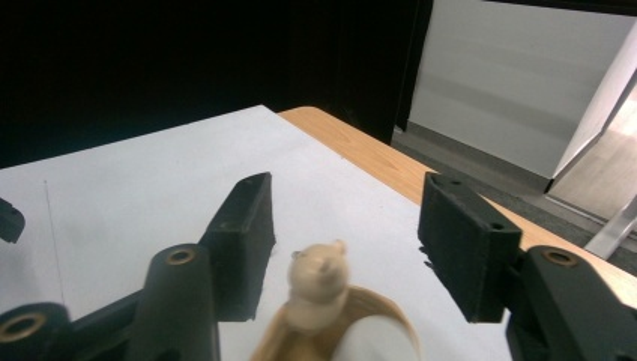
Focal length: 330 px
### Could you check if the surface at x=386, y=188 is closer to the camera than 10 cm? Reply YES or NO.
NO

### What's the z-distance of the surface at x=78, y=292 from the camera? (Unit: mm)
About 239 mm

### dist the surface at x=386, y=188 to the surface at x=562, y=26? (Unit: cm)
About 128.6 cm

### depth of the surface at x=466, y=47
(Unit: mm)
About 1464 mm

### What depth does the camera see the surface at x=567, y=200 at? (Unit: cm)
About 137.8 cm

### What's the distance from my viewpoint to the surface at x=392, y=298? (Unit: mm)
About 243 mm

